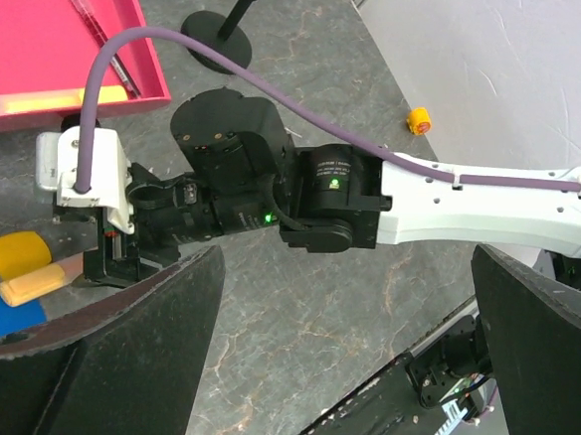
Is a small rightward camera yaw a good way to centre the yellow block located at x=16, y=251? Answer in JSON.

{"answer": "no"}

Reading the photo right to left like a line of Arabic text, do you come to the yellow block located at x=16, y=251 before or after the photo's centre? Answer in JSON.

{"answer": "after"}

After mirroring the image top-to-bottom, which would appear higher, the yellow block located at x=16, y=251 or the blue block located at x=2, y=320? Answer in JSON.

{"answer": "the blue block"}

If the blue block located at x=2, y=320 gets towed away from the middle of the image, which side goes last, left or right? Answer in JSON.

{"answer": "right"}

